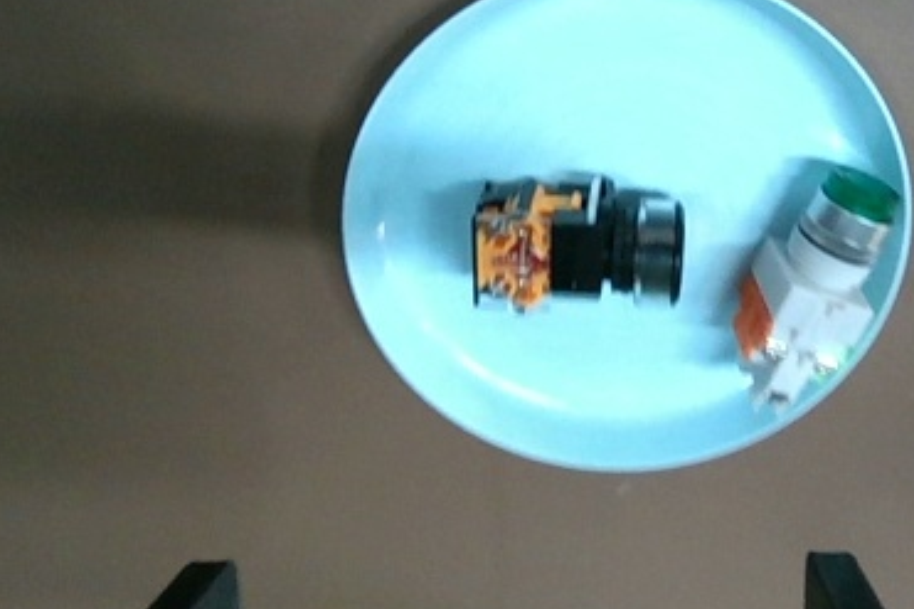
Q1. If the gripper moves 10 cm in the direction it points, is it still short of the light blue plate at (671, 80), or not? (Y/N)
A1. Y

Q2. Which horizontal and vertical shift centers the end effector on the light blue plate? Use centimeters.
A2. 3.6 cm right, then 9.2 cm up

